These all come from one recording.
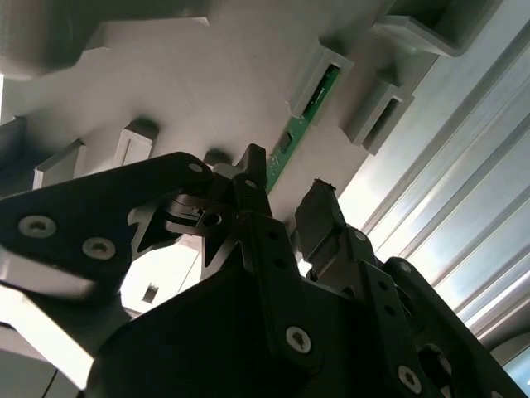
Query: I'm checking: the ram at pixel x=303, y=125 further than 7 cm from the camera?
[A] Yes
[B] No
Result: [A]
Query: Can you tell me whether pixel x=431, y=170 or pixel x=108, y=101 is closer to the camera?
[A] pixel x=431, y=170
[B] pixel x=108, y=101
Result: [B]
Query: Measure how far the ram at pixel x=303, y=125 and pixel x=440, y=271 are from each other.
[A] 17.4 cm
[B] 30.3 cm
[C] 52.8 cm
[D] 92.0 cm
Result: [A]
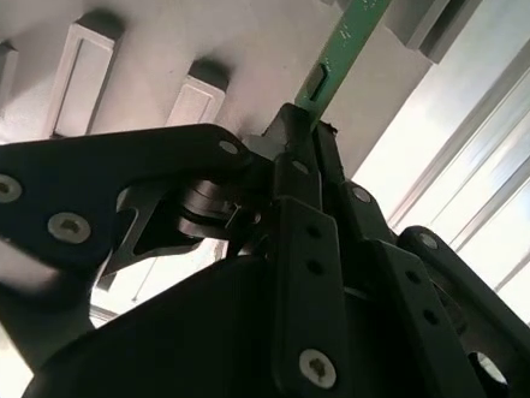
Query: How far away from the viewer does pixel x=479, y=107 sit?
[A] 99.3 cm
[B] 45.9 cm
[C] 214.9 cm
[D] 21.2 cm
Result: [D]
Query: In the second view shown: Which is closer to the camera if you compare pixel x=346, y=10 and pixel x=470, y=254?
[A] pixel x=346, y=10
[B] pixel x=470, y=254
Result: [A]
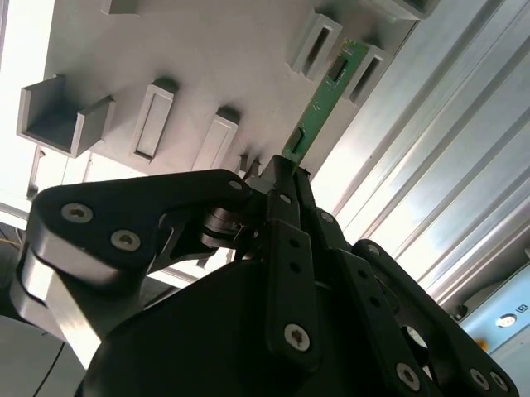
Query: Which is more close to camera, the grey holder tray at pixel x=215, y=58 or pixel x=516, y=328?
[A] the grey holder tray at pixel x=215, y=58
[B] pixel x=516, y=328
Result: [A]
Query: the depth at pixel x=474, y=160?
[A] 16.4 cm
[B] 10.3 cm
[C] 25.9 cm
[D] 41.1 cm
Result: [C]
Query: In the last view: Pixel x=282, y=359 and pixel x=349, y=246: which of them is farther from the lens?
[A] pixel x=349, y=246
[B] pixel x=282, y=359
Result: [A]
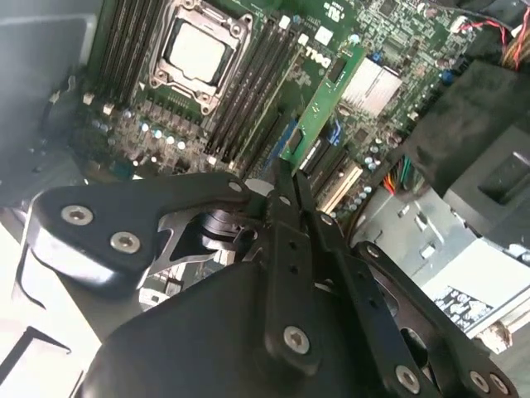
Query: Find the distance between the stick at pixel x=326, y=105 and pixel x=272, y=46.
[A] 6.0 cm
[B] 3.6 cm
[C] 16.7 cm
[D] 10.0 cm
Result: [C]
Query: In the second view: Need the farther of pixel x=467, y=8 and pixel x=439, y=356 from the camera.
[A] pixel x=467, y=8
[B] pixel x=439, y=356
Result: [A]
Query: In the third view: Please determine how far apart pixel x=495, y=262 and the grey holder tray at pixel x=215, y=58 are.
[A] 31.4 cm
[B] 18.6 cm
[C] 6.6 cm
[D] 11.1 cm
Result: [A]
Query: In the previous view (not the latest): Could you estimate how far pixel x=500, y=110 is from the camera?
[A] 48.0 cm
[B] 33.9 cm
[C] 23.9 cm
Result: [C]
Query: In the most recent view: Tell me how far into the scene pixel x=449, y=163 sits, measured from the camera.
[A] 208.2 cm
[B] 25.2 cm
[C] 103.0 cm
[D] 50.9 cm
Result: [B]
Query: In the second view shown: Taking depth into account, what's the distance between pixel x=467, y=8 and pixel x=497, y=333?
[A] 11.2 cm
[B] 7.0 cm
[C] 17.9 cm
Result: [A]
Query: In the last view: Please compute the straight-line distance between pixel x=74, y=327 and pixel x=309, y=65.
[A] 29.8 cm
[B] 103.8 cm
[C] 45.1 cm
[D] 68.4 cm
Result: [A]
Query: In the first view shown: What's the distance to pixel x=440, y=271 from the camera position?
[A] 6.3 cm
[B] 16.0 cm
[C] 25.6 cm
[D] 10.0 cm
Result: [C]
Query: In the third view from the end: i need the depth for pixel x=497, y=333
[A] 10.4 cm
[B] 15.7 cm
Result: [A]
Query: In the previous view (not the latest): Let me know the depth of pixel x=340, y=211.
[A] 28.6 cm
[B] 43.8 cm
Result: [A]
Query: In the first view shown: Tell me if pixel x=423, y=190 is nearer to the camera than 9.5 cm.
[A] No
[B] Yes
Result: [A]
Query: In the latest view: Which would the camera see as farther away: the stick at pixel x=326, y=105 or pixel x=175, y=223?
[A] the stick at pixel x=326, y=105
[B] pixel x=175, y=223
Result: [A]
